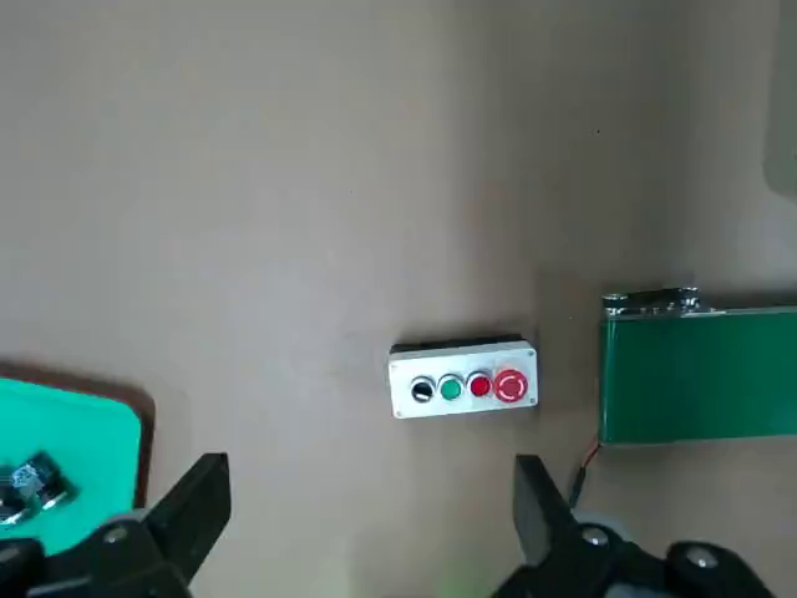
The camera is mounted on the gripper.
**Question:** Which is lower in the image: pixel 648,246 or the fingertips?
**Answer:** the fingertips

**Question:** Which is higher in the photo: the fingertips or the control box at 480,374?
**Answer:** the control box at 480,374

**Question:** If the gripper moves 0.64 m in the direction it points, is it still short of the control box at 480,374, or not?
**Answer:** no

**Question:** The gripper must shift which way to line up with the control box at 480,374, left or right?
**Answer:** right

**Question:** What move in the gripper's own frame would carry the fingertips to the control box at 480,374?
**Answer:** right by 0.091 m, down by 0.076 m, forward by 0.386 m

